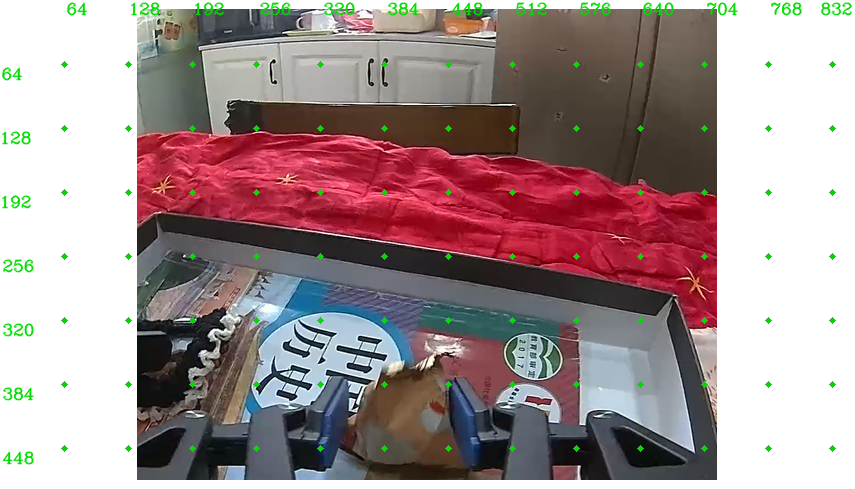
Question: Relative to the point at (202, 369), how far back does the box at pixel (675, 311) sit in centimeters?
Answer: 3.5 cm

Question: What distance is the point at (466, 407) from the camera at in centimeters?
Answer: 10.1 cm

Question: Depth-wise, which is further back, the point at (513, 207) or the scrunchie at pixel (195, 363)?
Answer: The point at (513, 207)

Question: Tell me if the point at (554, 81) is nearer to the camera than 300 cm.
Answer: Yes

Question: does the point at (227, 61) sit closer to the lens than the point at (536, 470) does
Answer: No

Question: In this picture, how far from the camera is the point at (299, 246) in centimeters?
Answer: 23.5 cm

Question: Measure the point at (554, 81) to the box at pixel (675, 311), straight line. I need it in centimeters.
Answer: 106.1 cm

